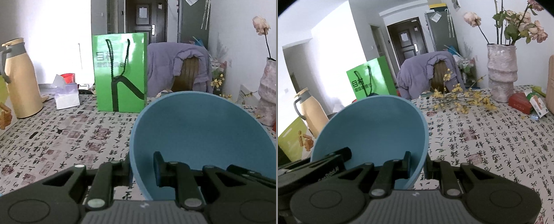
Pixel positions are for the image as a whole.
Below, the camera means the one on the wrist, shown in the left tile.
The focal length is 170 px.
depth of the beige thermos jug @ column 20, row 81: 53 cm
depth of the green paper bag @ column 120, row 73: 56 cm
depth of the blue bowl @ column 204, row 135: 20 cm
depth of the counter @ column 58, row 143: 46 cm
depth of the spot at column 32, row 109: 61 cm
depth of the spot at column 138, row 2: 421 cm
